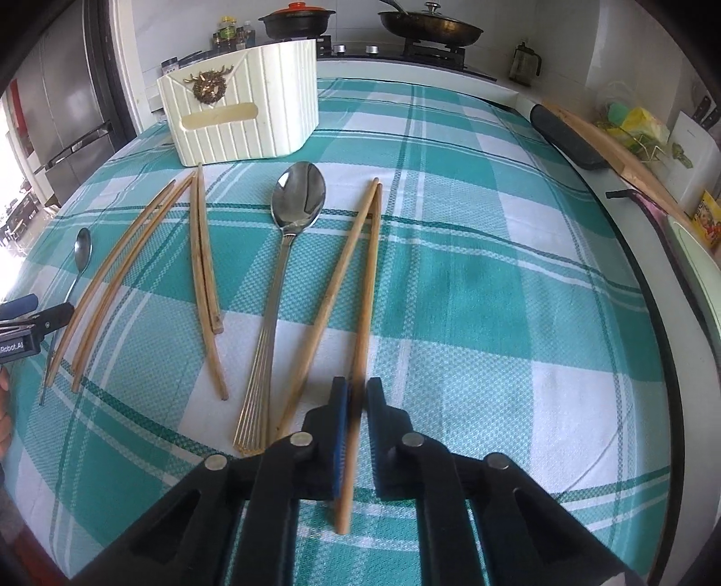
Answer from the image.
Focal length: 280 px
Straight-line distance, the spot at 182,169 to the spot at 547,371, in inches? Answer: 15.8 in
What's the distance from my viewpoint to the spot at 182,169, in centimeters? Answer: 25.4 cm
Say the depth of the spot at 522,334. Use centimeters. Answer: 14.4 cm
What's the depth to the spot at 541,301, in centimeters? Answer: 15.6 cm
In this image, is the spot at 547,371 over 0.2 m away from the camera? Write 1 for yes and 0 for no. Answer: 0
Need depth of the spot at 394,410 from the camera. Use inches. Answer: 3.7 in
